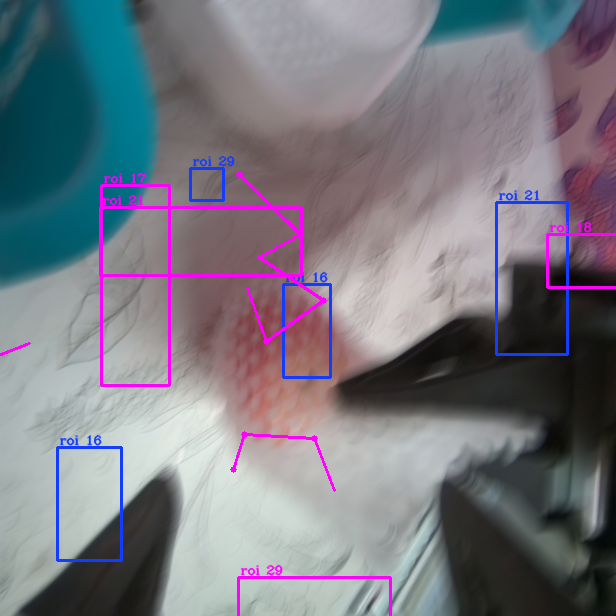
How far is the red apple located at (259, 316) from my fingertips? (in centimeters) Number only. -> 9.2
